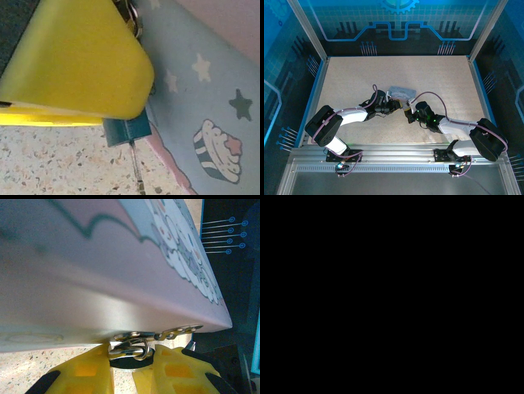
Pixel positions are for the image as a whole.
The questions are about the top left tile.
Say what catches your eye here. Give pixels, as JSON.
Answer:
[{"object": "thin metal key", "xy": [138, 179]}]

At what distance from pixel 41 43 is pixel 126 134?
3.6 centimetres

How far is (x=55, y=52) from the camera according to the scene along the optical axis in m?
0.066

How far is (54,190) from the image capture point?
0.185 metres

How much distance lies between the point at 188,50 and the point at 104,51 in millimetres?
21

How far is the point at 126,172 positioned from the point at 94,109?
0.361 feet

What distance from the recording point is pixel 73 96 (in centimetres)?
7.1

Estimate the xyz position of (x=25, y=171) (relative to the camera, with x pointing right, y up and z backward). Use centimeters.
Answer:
(-6.1, -4.3, -19.6)

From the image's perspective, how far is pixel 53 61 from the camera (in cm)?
6.6

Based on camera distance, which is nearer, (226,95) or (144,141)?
(226,95)

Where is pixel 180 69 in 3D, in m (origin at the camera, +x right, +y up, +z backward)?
(0.013, 0.007, -0.085)

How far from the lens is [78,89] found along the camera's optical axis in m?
0.071

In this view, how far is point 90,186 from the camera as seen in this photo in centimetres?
18.1

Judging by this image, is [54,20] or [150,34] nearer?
[54,20]

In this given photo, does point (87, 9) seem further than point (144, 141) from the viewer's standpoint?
No

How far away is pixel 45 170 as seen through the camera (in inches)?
7.59

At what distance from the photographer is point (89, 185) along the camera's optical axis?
18.2 cm
